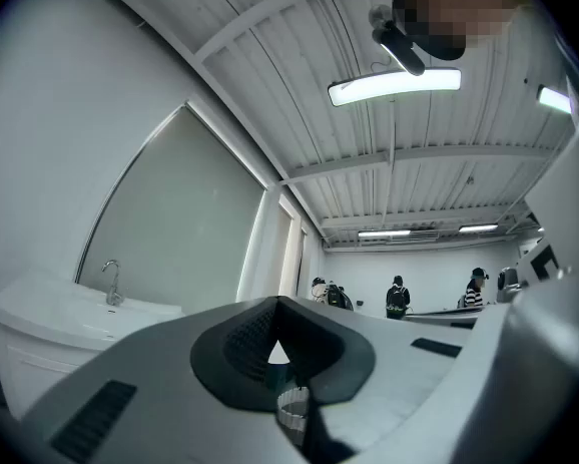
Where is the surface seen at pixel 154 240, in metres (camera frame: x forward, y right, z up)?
(0.906, -1.021, -0.072)

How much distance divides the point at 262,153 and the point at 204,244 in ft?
4.622

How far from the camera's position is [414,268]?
3.554 m

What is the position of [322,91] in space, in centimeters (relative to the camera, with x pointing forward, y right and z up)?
(117.0, 35.5, 140.1)

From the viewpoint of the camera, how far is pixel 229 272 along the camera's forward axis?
1.603 metres

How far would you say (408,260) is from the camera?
369.5cm

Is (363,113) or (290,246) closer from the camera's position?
(363,113)

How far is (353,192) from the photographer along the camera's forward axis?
102.44 inches

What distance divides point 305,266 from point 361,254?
191.4 cm

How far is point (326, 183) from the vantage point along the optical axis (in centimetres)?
248.7

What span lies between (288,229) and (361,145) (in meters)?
1.919

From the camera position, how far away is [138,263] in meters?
0.786

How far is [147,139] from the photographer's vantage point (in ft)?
2.547

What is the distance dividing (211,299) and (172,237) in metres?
0.741

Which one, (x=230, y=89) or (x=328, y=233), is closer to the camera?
(x=230, y=89)

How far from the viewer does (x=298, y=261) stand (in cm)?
330.1

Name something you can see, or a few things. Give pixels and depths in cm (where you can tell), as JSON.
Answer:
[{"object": "long light bar", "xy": [396, 86]}, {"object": "large grey panel", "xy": [177, 232], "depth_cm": 108.7}]
